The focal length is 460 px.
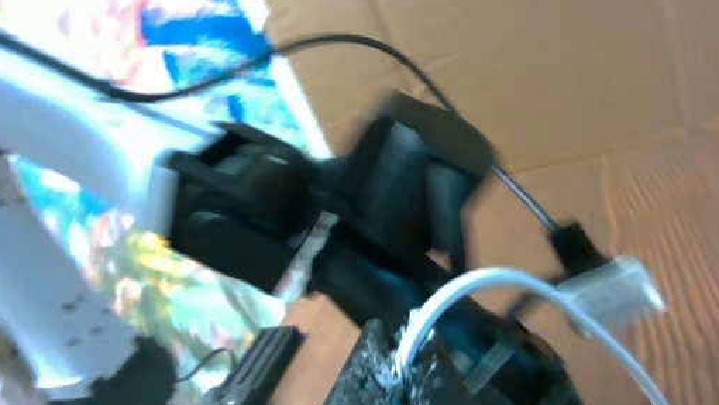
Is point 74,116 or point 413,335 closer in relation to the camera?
point 413,335

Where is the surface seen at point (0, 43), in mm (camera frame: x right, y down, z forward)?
(-191, -85, 252)

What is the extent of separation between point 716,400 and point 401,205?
29.8 cm

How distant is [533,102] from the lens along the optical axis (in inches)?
28.19

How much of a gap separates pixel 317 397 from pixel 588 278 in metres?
0.376

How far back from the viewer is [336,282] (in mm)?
241

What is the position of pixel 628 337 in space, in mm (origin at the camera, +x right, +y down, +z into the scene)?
(239, 121, 394)

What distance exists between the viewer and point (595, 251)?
22.3 centimetres

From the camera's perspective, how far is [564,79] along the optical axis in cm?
68.1

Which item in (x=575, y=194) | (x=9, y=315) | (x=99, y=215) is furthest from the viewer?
(x=99, y=215)

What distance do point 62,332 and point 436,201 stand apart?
12.46 inches

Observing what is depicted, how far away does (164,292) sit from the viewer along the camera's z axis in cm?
137.2

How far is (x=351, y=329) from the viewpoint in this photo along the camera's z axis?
0.587 m

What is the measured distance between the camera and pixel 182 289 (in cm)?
133.2

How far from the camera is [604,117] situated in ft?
2.251

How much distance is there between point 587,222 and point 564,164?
0.185 m

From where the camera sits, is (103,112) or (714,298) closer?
(103,112)

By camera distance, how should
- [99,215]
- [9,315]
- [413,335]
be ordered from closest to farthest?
1. [413,335]
2. [9,315]
3. [99,215]

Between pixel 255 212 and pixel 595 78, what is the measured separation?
627 millimetres

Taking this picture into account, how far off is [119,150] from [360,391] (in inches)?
8.19

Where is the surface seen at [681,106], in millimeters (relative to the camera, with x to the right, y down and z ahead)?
(474, -141, 637)

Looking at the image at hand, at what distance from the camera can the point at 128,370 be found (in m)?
0.401

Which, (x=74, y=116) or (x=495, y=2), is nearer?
(x=74, y=116)
